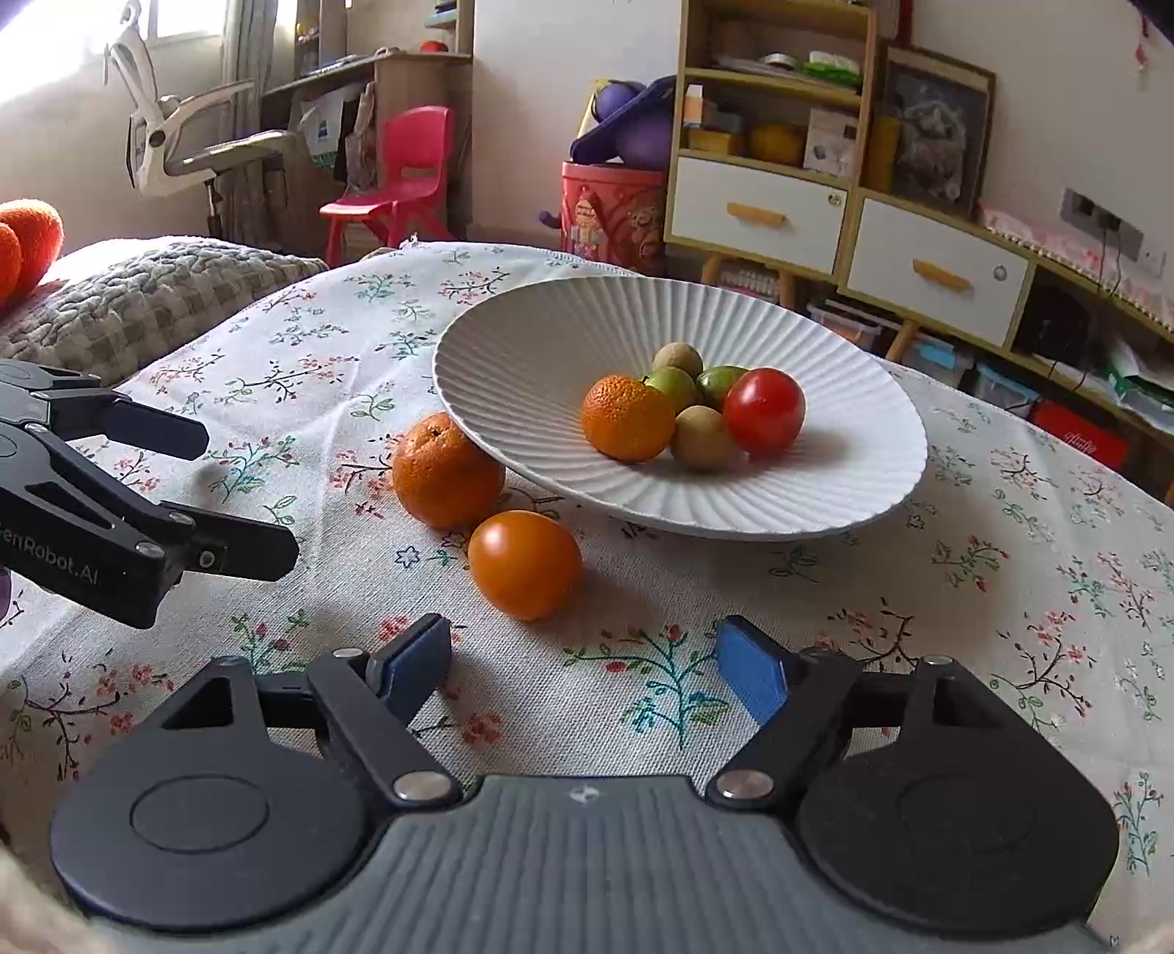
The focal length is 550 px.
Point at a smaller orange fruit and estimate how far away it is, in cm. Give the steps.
Position in the image: (625, 419)
Endpoints: (583, 400), (670, 439)
Span in the image = sqrt((670 - 583)**2 + (439 - 400)**2) = 95 px
Actual span ~ 3.5 cm
Distance = focal length * actual span / span in the image = 550 * 3.5 / 95 = 20.3 cm
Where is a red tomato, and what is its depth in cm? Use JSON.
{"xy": [764, 409], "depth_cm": 20.2}
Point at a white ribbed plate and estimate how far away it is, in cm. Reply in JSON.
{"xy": [515, 365], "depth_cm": 23.3}
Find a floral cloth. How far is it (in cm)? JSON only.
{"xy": [1021, 561], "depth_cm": 19.4}
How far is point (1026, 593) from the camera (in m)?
0.178
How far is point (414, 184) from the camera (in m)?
1.253
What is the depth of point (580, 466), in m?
0.184
